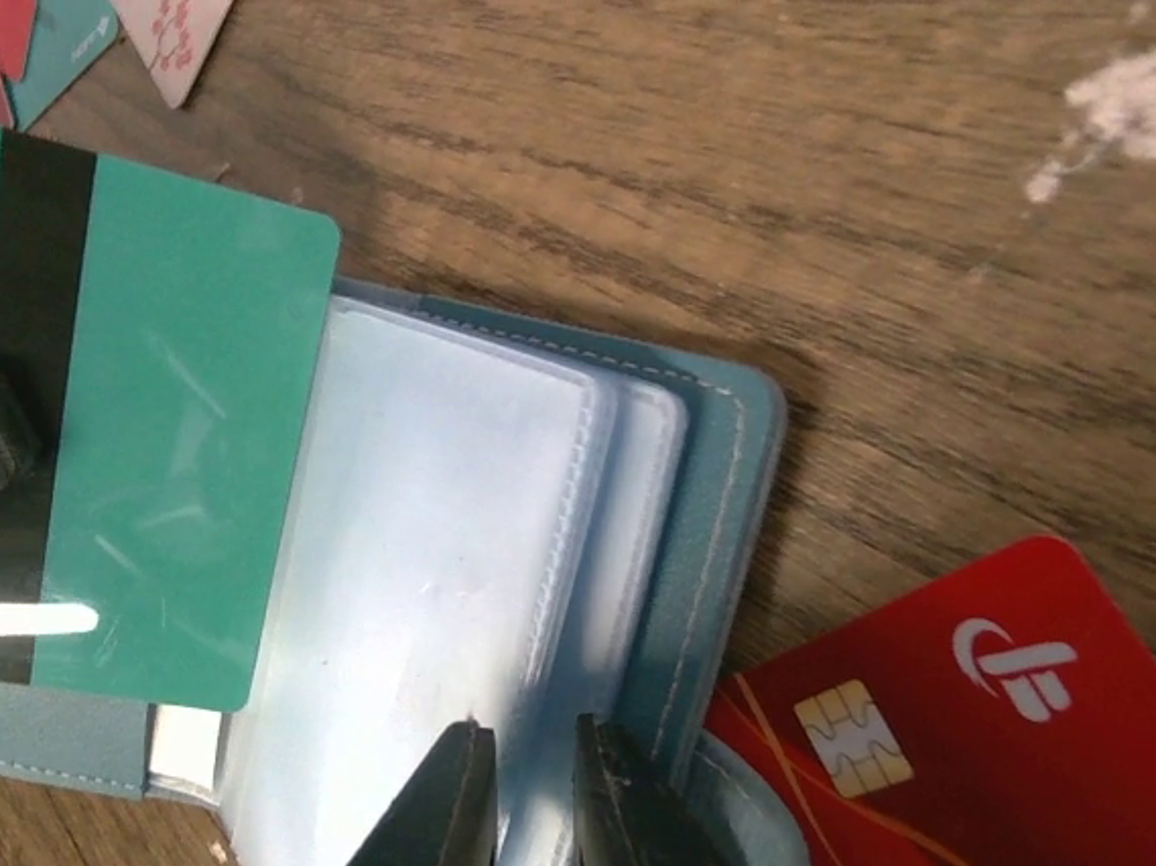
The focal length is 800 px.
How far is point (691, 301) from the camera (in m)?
0.095
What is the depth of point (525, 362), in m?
0.090
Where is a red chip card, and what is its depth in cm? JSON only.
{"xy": [966, 749], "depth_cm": 7.7}
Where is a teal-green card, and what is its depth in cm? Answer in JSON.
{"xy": [145, 301], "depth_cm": 11.7}
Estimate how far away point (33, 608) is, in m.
0.125
